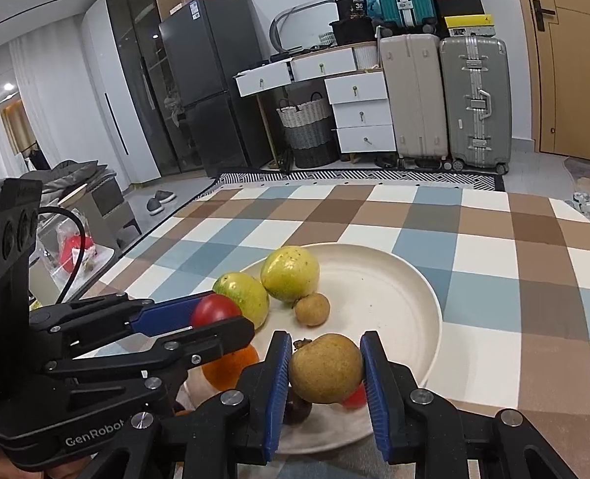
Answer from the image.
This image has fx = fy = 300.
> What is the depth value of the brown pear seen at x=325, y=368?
9.8 centimetres
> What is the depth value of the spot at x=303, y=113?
171.2 centimetres
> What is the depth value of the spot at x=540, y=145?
139.4 centimetres
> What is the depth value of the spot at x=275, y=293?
24.5 centimetres
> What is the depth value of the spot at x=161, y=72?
209.0 centimetres
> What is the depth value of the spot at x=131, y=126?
261.8 centimetres
